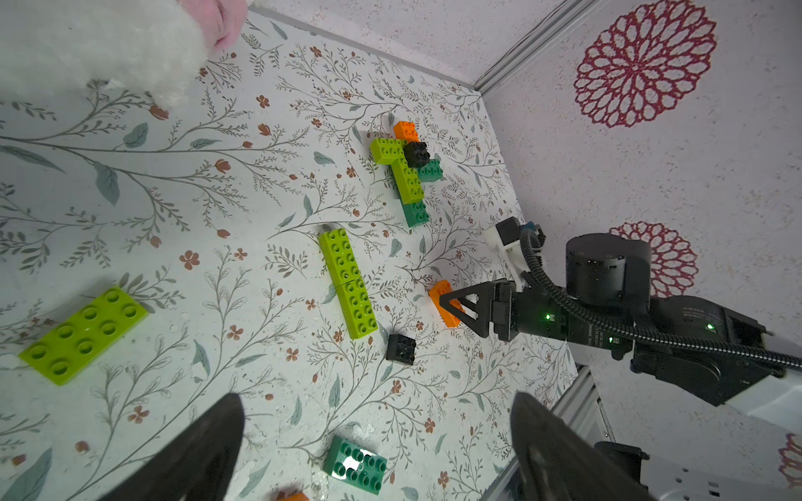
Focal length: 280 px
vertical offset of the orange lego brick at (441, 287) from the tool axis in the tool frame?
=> down by 17.2 cm
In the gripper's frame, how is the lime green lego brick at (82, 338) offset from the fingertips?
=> left by 22.3 cm, then down by 6.3 cm, then forward by 9.5 cm
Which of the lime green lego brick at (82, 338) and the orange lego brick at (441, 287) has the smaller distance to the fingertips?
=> lime green lego brick
